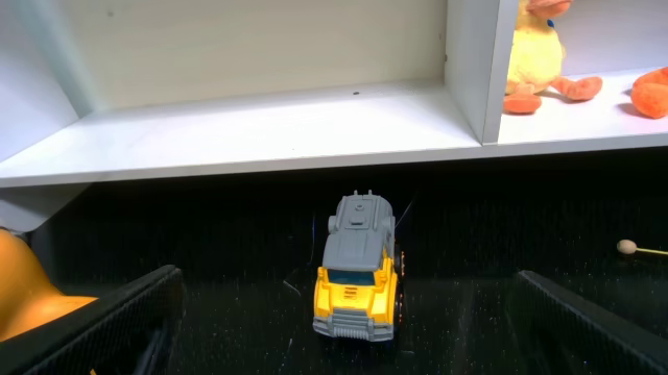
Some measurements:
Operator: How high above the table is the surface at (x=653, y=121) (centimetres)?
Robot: 10.0
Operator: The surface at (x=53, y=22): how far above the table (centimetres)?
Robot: 22.5
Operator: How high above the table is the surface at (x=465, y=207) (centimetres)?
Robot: 0.0
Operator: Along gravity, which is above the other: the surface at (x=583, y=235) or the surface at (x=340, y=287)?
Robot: surface at (x=340, y=287)
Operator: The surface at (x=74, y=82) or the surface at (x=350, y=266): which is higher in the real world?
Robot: surface at (x=74, y=82)
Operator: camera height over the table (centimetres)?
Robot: 23.5
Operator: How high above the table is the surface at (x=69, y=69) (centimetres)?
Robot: 16.6
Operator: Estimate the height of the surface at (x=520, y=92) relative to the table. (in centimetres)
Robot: 11.4
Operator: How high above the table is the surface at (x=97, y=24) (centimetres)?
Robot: 21.5
